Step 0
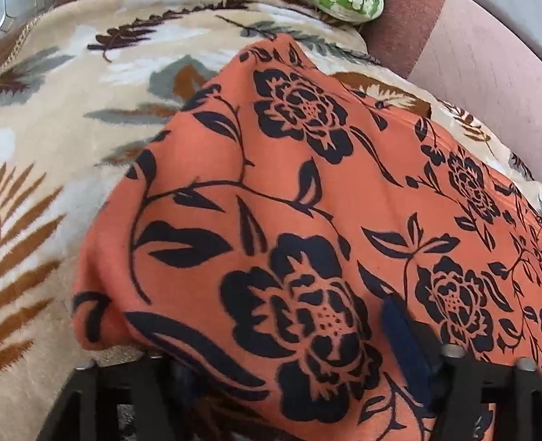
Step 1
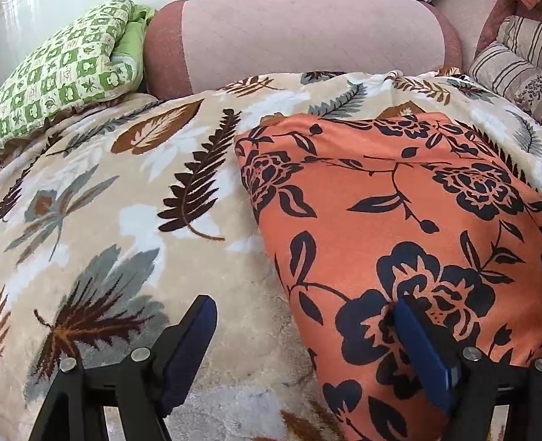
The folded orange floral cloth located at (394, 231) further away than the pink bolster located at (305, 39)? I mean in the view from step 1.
No.

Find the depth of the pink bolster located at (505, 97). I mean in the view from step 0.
309mm.

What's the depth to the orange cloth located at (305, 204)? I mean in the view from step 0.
125mm.

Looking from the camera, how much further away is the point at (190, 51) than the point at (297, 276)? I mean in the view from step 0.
110mm.

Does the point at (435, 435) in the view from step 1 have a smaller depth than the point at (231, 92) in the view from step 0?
Yes.

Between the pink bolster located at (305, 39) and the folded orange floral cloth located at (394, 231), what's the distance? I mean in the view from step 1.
509mm.

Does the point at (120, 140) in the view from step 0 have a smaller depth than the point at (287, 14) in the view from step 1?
Yes.

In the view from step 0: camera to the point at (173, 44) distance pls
219mm.

